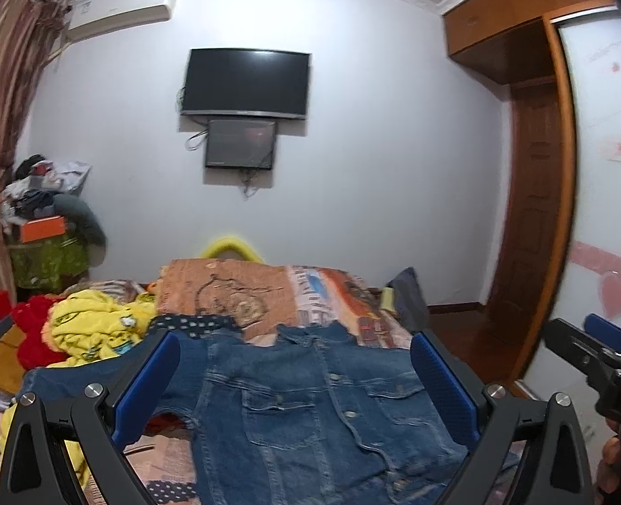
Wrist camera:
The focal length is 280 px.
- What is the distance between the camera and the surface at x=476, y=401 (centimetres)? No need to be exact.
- Roughly 6 centimetres
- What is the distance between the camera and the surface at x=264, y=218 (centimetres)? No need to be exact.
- Roughly 164 centimetres
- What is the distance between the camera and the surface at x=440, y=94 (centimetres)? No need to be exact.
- Roughly 163 centimetres
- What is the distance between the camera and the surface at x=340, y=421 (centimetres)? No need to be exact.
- Roughly 38 centimetres
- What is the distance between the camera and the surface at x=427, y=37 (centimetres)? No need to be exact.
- Roughly 149 centimetres
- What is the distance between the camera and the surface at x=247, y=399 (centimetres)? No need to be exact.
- Roughly 40 centimetres
